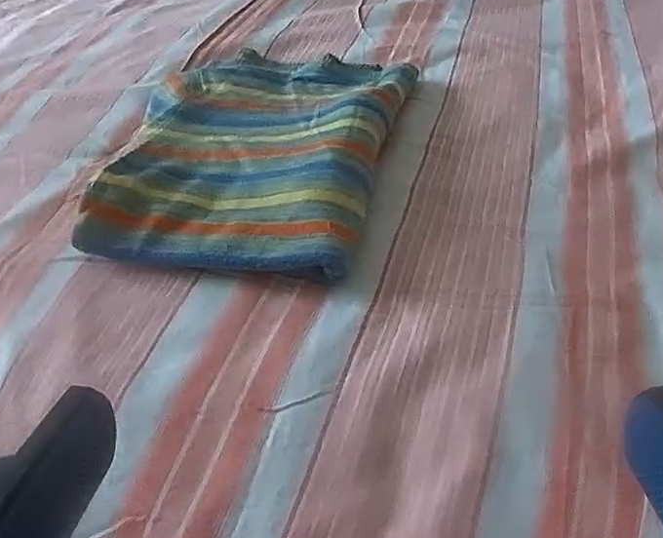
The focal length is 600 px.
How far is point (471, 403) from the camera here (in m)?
0.29

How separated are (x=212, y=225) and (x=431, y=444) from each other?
0.19 metres

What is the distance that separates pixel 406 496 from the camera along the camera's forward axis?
0.26 metres

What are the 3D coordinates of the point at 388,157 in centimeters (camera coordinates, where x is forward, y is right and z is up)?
(43.6, 4.2, 8.2)

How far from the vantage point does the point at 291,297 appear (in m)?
0.34

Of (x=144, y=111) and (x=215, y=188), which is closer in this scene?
(x=215, y=188)

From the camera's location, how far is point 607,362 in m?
0.30

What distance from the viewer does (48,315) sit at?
34.4 cm

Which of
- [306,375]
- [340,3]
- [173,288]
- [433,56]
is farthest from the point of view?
[340,3]

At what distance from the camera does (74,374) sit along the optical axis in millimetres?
314

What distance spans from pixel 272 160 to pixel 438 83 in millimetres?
192

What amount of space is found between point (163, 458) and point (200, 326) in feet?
0.27

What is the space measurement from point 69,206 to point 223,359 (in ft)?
0.64

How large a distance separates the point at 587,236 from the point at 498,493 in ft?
0.62

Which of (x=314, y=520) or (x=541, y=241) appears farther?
(x=541, y=241)

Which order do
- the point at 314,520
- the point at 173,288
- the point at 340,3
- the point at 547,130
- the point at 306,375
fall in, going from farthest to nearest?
the point at 340,3 > the point at 547,130 > the point at 173,288 > the point at 306,375 > the point at 314,520

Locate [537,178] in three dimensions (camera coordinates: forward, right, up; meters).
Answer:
(0.409, 0.148, 0.064)

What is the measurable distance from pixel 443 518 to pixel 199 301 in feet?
0.61

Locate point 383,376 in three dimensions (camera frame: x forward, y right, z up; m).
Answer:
(0.303, 0.026, -0.055)

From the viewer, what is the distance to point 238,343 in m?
0.32

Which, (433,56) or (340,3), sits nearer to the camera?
(433,56)

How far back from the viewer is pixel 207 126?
0.45 m

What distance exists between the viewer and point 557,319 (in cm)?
32.0
